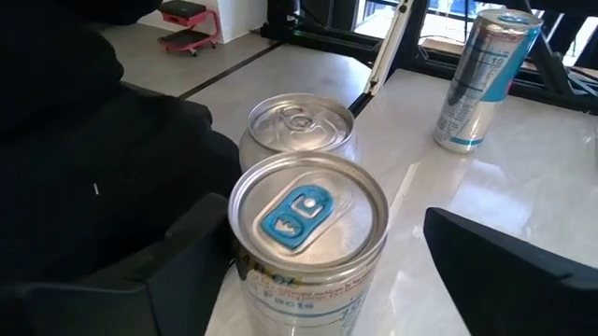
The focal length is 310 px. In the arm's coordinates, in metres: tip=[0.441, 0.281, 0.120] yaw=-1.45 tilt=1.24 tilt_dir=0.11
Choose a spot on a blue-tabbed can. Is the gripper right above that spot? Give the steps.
Blue-tabbed can: pixel (308, 245)
Spot straight below the gripper: (332, 220)
Gap right in the picture ≈ -0.010 m
Gap up in the picture ≈ -0.021 m
Picture right, in the arm's axes = (cos(yaw), sin(yaw)) = (cos(-1.45), sin(-1.45)) = (0.121, -0.993)
Picture up, in the arm's axes = (-sin(yaw), cos(yaw)) = (0.993, 0.121)
Move = gap right × picture right + gap up × picture up = -0.010 × (0.121, -0.993) + (-0.021) × (0.993, 0.121) = (-0.022, 0.007) m
Target = tip + move = (0.441, 0.281) + (-0.022, 0.007) = (0.419, 0.288) m
Distance to move = √((-0.022)² + 0.007²) = 0.023 m
Lined up (within 0.02 m)? 0.023 ≥ 0.02, so no
